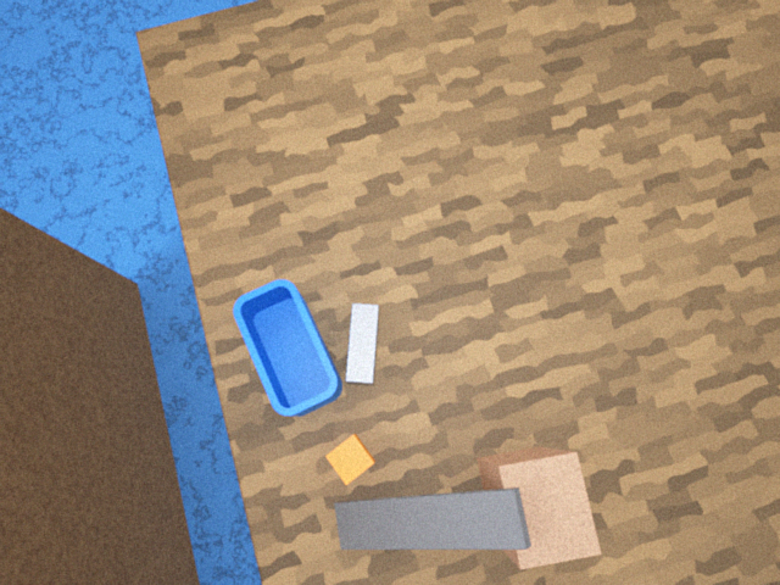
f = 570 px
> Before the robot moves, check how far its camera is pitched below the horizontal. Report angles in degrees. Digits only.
77
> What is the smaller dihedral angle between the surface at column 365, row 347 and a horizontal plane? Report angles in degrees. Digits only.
0
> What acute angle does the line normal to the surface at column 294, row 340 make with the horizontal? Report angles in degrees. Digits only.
90
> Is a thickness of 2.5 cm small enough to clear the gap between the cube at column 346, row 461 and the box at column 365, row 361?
Yes
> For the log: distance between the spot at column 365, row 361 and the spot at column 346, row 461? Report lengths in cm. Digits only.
9.1
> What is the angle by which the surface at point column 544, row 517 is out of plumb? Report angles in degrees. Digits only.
90
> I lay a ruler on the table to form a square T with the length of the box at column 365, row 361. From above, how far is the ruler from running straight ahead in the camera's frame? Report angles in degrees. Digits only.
86
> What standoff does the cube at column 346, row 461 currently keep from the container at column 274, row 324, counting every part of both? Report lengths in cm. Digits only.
3.8
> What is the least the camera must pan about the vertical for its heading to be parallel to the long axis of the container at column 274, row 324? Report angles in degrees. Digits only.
25
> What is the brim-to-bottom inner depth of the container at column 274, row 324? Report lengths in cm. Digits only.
5.2
